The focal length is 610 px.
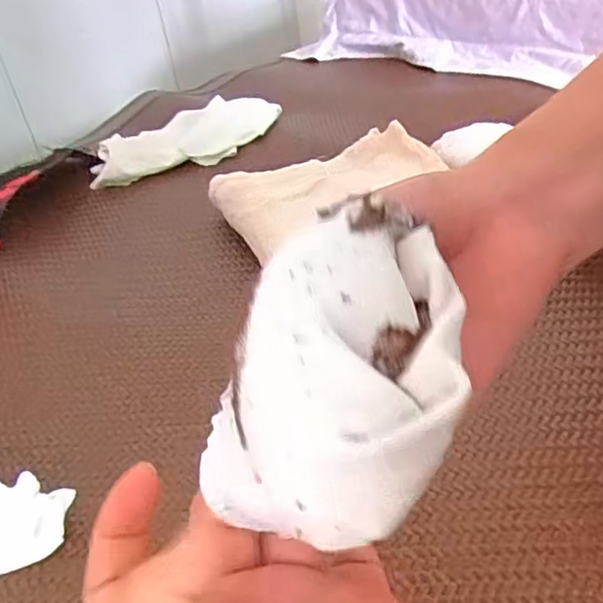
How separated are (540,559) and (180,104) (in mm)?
738

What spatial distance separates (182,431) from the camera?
34.8cm

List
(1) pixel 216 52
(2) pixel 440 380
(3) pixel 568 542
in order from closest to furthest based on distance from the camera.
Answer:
(2) pixel 440 380, (3) pixel 568 542, (1) pixel 216 52

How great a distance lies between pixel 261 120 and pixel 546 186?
19.22 inches

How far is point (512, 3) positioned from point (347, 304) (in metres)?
0.726

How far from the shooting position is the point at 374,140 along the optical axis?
0.545 meters

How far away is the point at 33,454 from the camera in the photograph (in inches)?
13.65

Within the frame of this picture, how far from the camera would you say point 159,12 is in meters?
1.458

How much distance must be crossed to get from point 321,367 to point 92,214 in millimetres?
526

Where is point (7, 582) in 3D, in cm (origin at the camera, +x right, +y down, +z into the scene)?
(-13.7, 13.1, 28.4)

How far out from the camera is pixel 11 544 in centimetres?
28.8

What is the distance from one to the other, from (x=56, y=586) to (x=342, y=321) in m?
0.220

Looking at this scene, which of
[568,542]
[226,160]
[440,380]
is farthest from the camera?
[226,160]

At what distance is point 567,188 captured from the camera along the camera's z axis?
0.216 meters

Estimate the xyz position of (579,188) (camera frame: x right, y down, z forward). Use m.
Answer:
(0.098, -0.040, 0.216)

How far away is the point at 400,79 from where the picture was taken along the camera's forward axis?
77.9 centimetres

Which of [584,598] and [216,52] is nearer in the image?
[584,598]

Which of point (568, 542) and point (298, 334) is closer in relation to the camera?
point (298, 334)

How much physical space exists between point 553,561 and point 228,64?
1.733 metres

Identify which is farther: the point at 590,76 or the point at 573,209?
the point at 590,76

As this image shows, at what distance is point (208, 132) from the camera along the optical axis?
655 millimetres

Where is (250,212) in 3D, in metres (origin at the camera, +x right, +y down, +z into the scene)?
(-0.039, -0.068, 0.464)

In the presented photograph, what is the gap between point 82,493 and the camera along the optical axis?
321mm
